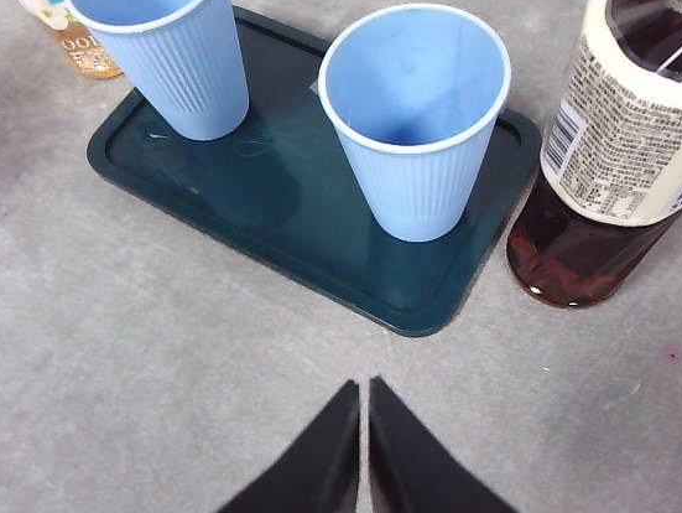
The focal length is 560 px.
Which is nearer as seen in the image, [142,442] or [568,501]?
[568,501]

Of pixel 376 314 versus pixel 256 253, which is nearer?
pixel 376 314

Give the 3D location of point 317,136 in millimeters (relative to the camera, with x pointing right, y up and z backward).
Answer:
(-15, 78, -367)

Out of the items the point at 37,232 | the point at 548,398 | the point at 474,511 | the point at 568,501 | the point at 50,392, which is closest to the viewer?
the point at 474,511

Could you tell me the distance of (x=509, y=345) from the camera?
299 mm

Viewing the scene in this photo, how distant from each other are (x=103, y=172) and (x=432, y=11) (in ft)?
0.760

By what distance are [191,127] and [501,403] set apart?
0.820ft

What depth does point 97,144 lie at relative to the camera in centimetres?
38.1

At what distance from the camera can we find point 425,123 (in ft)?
1.030

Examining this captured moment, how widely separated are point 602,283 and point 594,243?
4.6 cm

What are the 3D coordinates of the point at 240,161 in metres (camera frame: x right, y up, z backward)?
(-0.065, 0.061, -0.366)

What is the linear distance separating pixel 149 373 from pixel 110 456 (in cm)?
4.6

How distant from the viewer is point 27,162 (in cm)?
38.9

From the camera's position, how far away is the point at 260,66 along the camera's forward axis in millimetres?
398

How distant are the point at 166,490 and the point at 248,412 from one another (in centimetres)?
5.5

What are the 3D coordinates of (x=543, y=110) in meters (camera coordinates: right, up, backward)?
(0.132, 0.095, -0.360)

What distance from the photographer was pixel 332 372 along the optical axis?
11.96 inches

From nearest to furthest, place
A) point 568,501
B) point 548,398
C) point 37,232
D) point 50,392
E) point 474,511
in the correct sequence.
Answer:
point 474,511
point 568,501
point 548,398
point 50,392
point 37,232

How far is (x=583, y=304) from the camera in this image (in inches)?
11.73

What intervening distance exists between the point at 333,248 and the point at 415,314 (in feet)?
0.208

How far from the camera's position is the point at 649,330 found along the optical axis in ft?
0.965

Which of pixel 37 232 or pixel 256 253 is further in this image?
pixel 37 232

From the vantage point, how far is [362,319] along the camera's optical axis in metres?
0.315
